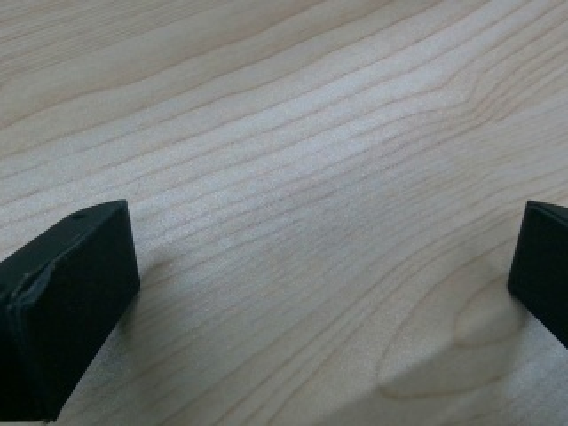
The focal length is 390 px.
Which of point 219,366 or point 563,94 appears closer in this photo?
point 219,366

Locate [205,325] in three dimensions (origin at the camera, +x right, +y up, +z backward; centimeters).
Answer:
(-1.8, -2.6, -8.8)

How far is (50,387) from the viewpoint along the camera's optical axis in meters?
0.057

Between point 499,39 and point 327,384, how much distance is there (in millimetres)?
119

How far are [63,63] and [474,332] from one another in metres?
0.139

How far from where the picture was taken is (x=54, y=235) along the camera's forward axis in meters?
0.067

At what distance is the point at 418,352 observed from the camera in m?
0.085

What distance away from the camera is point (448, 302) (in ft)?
0.293

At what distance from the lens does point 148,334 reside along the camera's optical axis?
0.087 meters

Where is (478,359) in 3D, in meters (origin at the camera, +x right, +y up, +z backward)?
(0.043, -0.033, -0.084)

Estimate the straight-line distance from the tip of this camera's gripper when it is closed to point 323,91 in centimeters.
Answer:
4.4

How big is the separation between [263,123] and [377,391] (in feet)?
0.244

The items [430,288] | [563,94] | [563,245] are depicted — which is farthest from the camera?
[563,94]

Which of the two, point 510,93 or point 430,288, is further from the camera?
point 510,93

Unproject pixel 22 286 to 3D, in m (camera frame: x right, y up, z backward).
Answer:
(-0.036, -0.010, -0.054)

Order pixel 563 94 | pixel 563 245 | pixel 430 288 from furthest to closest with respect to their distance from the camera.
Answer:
pixel 563 94 > pixel 430 288 > pixel 563 245

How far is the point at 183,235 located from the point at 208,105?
4.0cm

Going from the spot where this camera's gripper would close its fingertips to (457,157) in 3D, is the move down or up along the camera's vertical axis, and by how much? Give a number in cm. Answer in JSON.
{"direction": "up", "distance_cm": 2.3}

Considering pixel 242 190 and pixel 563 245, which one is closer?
pixel 563 245

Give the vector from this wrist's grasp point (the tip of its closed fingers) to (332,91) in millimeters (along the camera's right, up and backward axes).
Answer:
(3, 44, -2)

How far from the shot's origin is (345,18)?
128mm

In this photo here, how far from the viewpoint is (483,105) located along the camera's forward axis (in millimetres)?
113

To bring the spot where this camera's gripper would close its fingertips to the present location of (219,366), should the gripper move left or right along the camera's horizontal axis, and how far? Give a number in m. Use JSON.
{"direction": "left", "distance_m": 0.026}

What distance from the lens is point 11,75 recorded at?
0.389ft

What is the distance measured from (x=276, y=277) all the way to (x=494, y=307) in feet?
0.169

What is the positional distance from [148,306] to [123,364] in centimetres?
1.3

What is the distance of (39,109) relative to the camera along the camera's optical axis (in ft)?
0.370
